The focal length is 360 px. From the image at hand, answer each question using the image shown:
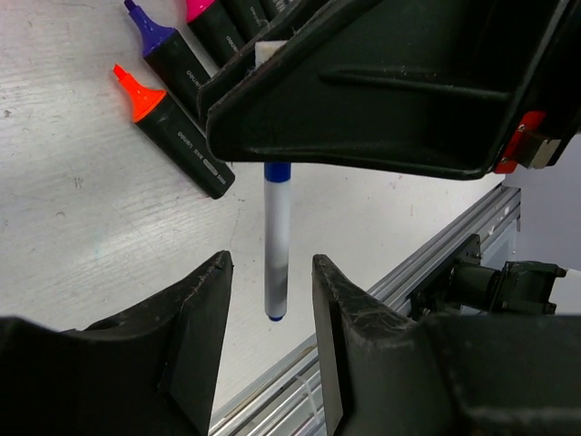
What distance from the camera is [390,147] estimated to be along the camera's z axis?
108mm

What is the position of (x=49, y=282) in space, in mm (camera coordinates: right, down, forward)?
(-130, 34, 197)

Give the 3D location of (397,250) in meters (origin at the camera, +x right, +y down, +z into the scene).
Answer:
(0.137, 0.035, 0.429)

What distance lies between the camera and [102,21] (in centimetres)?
19.5

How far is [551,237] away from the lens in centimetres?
67.7

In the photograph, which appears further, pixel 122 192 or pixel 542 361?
pixel 122 192

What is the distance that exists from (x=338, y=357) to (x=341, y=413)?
0.013 meters

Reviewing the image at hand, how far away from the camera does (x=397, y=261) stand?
433 mm

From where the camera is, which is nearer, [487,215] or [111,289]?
[111,289]

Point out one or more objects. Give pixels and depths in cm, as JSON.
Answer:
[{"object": "purple highlighter", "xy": [169, 51], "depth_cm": 20.6}, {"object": "orange highlighter", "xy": [177, 136], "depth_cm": 21.7}, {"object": "thin pen", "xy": [276, 238], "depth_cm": 13.0}, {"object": "pink highlighter", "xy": [211, 20], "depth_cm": 22.0}]

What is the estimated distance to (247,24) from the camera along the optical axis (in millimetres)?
240

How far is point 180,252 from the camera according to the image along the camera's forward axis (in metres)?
0.246

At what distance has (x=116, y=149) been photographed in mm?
210

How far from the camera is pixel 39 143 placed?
18.4 centimetres

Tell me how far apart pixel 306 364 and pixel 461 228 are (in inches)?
13.39

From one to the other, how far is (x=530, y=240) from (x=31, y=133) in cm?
82.1

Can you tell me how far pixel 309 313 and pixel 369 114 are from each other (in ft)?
0.880

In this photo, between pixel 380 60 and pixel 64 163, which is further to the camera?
pixel 64 163
